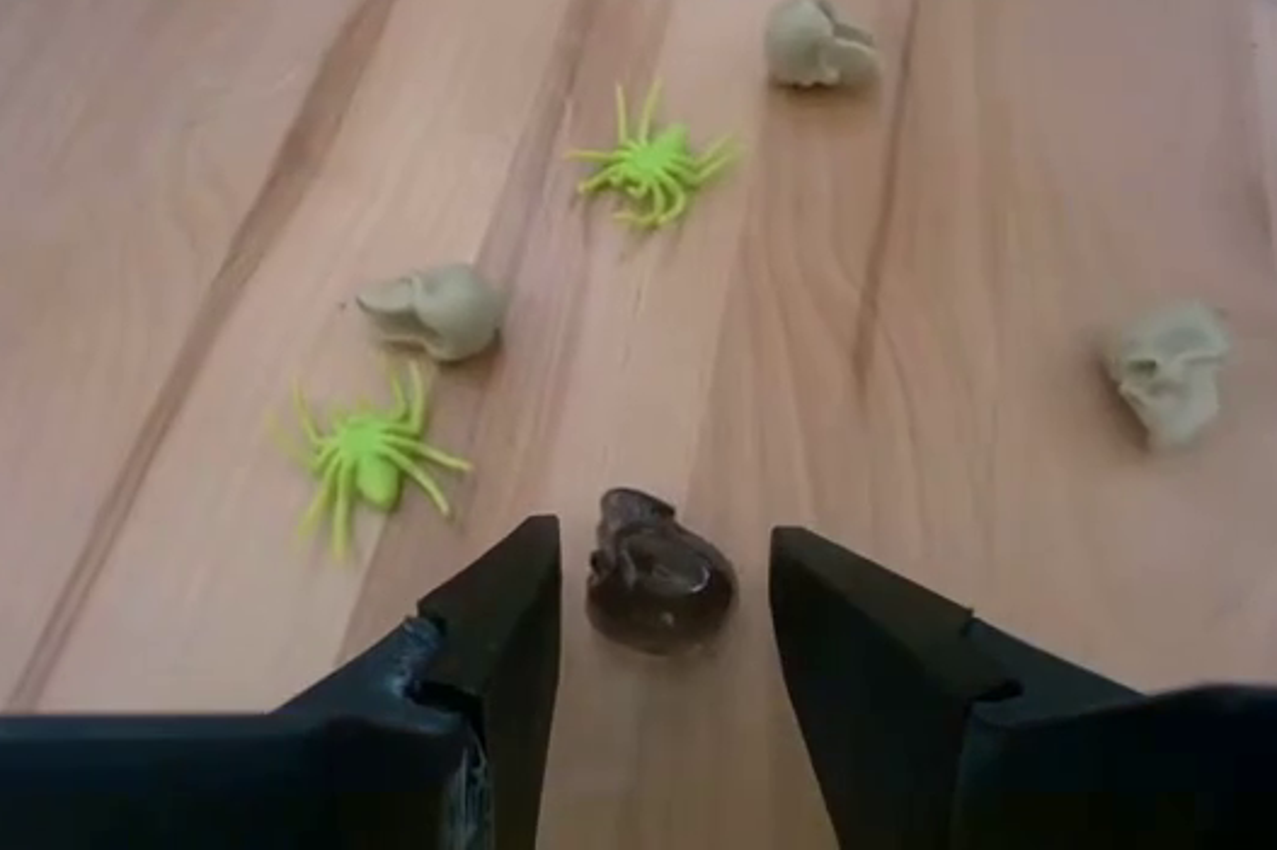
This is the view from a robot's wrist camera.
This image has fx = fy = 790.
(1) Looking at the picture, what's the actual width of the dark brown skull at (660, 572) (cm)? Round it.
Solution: Approximately 2 centimeters
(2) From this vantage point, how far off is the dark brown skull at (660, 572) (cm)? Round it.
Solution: Approximately 11 centimeters
